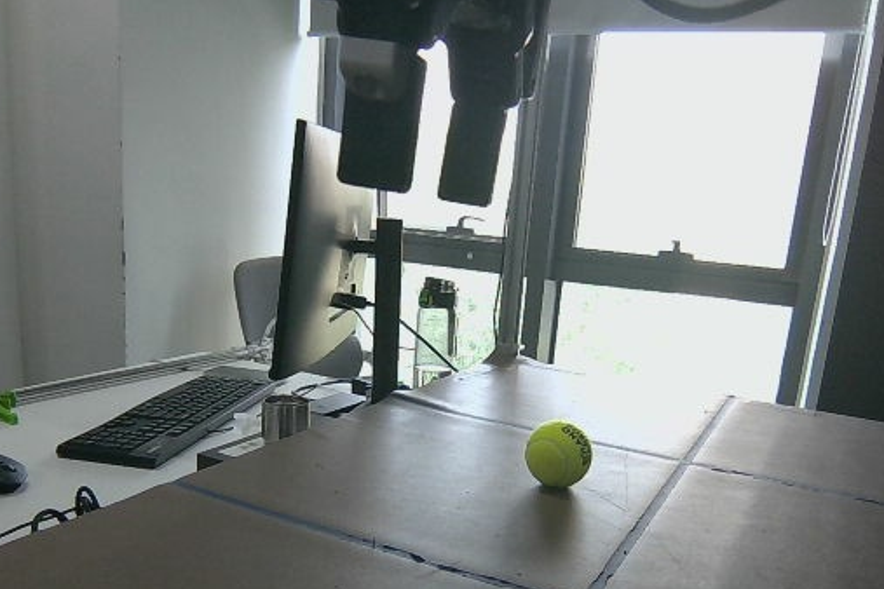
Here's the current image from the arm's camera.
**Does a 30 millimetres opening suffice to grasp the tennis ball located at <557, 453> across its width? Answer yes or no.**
No.

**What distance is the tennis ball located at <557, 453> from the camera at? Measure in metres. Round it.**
0.80 metres.

